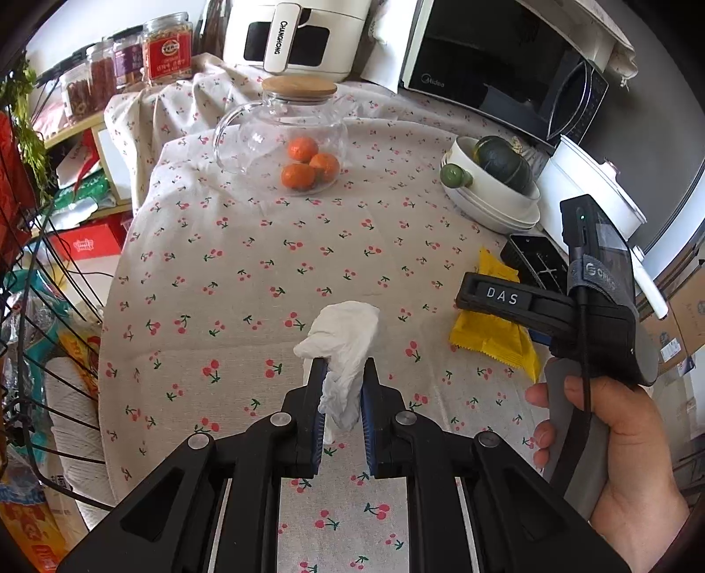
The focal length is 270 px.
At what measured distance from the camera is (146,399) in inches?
5.72

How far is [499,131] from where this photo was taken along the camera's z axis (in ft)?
1.316

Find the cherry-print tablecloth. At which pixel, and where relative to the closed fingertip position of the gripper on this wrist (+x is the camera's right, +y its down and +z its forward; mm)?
(246, 273), offset (-84, -55, 90)

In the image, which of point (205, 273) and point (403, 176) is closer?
point (205, 273)

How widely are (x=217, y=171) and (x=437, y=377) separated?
1.106ft

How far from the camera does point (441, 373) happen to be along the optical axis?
206mm

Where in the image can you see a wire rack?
(35, 309)

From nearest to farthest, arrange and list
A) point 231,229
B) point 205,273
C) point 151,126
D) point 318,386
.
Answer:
1. point 318,386
2. point 205,273
3. point 231,229
4. point 151,126

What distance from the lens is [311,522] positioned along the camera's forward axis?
128mm

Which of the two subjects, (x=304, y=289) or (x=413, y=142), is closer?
(x=304, y=289)

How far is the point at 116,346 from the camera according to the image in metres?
0.158

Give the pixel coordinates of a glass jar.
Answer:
[282, 136]

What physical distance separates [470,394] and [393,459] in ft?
0.552

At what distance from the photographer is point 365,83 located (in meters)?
0.361

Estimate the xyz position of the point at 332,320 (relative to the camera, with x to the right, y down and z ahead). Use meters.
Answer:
(-0.006, 0.011, 0.130)

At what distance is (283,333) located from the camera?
20.0 centimetres

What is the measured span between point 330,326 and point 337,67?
0.442 m

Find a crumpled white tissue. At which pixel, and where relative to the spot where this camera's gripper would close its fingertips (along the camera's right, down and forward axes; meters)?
[345, 340], offset (0.001, -0.015, -0.008)

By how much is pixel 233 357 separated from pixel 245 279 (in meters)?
0.069

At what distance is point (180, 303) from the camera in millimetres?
192

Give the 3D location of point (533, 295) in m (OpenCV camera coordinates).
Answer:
(0.114, -0.001, 0.134)
